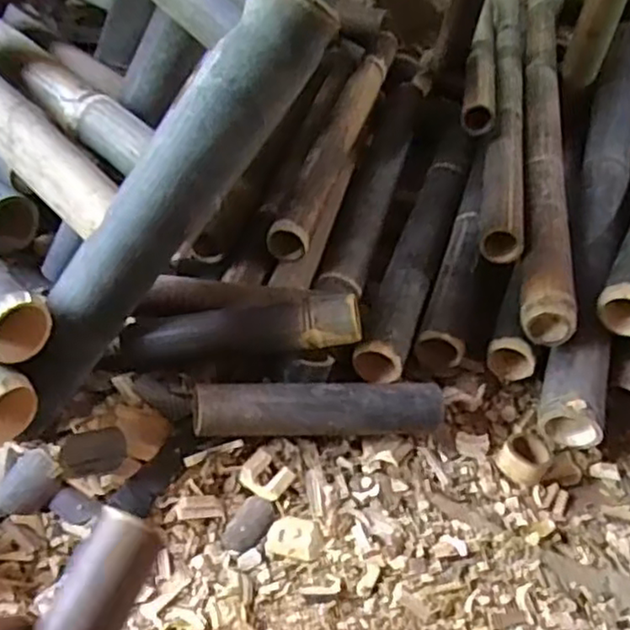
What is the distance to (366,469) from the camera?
0.719 metres

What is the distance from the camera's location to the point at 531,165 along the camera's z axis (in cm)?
98.2

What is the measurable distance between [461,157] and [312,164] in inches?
11.72

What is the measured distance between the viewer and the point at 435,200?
1005 mm

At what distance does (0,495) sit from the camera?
633 millimetres

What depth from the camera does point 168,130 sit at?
0.573 metres

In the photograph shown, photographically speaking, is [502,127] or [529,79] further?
[529,79]

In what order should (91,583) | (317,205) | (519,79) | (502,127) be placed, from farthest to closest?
(519,79), (502,127), (317,205), (91,583)

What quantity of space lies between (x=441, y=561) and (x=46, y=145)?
0.559 meters

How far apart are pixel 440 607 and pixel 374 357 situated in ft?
0.889

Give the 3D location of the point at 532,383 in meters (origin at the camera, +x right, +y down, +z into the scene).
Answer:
(0.276, 0.087, 0.849)

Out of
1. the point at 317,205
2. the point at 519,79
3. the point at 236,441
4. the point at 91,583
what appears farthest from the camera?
the point at 519,79

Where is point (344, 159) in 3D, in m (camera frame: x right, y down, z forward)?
(0.042, -0.227, 0.979)

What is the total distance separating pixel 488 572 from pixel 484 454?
0.452 ft

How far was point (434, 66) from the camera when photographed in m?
1.264

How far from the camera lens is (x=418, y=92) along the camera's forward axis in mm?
1255

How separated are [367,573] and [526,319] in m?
0.338

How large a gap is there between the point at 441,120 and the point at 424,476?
0.707 m

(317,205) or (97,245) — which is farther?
(317,205)

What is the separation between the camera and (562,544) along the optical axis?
698 mm

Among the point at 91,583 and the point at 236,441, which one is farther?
the point at 236,441

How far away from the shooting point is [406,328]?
0.804 m

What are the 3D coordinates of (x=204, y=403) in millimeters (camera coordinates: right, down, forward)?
(-111, 89, 673)
